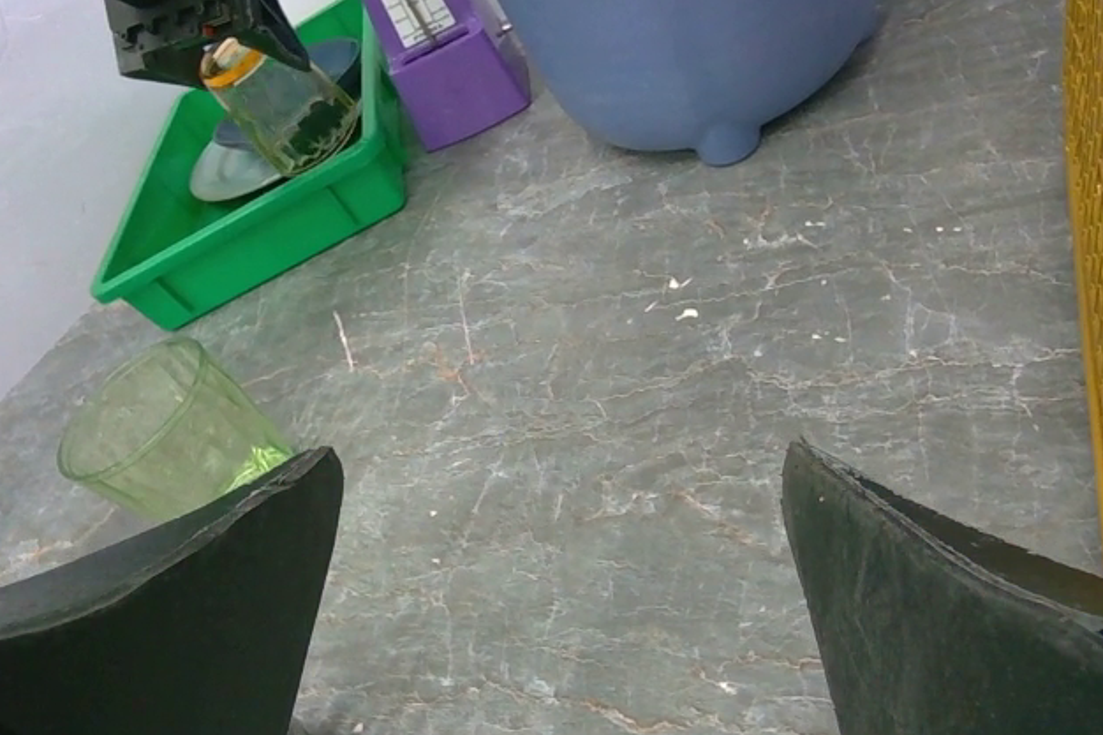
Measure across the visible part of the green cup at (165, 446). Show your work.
Real span ≈ 7.5 cm
Opposite edges: (107, 499), (235, 384)
Span in pixels = sqrt((235 - 107)^2 + (499 - 384)^2) = 172 px
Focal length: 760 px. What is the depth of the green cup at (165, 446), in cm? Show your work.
Depth = focal length * real span / span in pixels = 760 * 7.5 / 172 = 33.1 cm
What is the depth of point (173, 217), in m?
0.675
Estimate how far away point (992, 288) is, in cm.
31.0
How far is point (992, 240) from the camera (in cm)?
32.5
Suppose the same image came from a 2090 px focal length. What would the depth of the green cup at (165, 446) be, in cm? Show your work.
Depth = focal length * real span / span in pixels = 2090 * 7.5 / 172 = 91.1 cm
